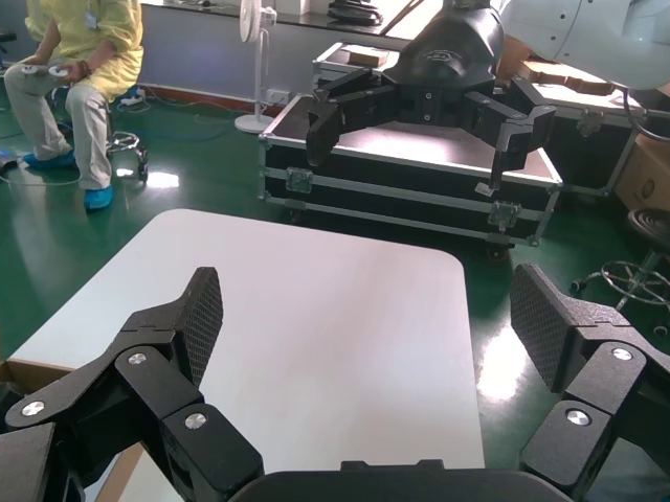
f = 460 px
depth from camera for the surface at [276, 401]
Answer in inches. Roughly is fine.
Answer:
22 inches
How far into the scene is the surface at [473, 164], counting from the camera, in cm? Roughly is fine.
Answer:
188 centimetres
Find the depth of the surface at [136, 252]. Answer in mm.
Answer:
767 millimetres
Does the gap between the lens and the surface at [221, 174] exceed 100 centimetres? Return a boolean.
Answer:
True
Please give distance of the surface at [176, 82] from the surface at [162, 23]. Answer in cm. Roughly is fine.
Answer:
41 centimetres
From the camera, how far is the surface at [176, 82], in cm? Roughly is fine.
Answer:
351 centimetres
